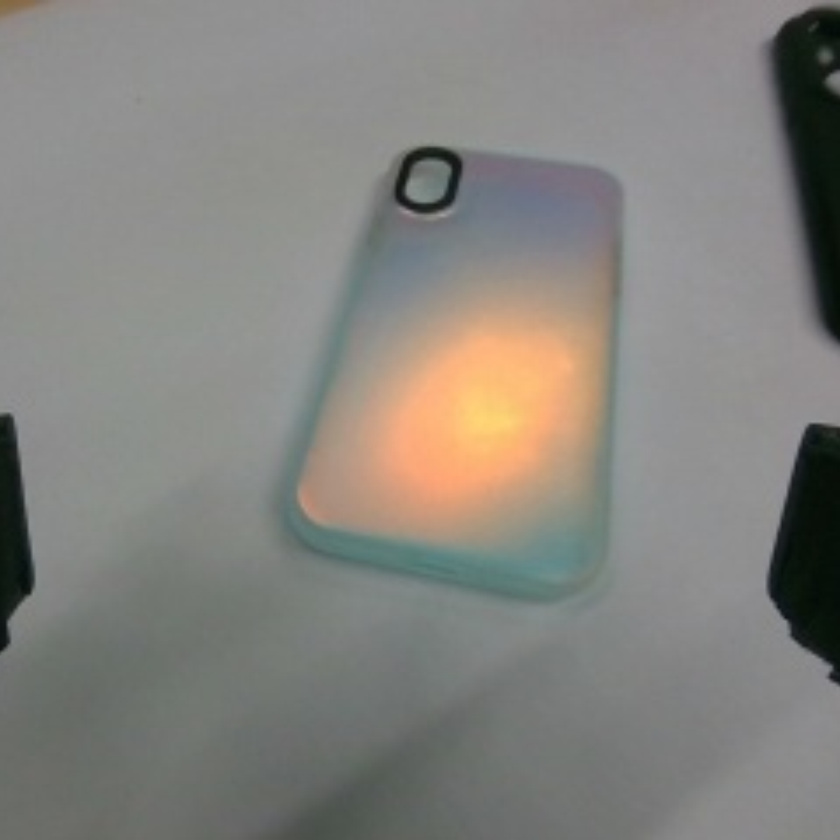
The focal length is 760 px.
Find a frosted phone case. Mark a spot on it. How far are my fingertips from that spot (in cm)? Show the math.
Where the fingertips would meet: at (394, 471), depth ≈ 11.4 cm
Frosted phone case: at (449, 488), depth ≈ 18.9 cm
Ahead = object depth - fingertip depth = 18.9 - 11.4 = 7.5 cm
Right of the fingertips ≈ 2.0 cm
Down from the fingertips ≈ 0.9 cm
Total distance = √(ahead² + right² + down²) = √(7.5² + 2.0² + 0.9²) = 7.8 cm
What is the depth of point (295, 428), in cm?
20.1
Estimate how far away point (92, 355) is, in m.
0.215
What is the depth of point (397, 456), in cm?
19.4
